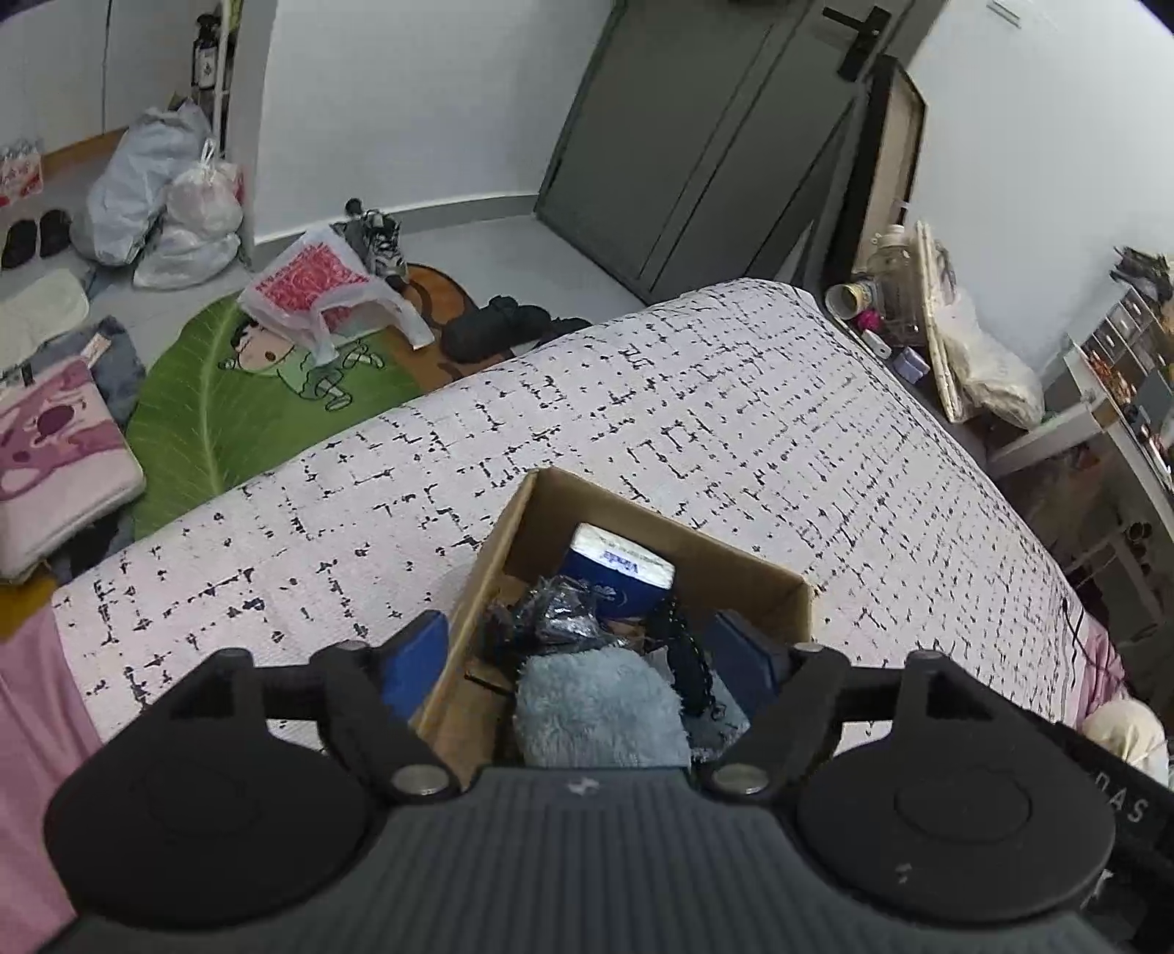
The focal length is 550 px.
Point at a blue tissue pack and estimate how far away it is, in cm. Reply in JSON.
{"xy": [625, 574], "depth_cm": 25.4}
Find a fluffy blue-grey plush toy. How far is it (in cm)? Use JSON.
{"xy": [601, 707], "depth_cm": 20.6}
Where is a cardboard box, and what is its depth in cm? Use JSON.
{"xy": [719, 574], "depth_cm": 27.3}
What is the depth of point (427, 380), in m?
0.992
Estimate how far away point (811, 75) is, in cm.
88.6
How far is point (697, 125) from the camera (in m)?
1.137
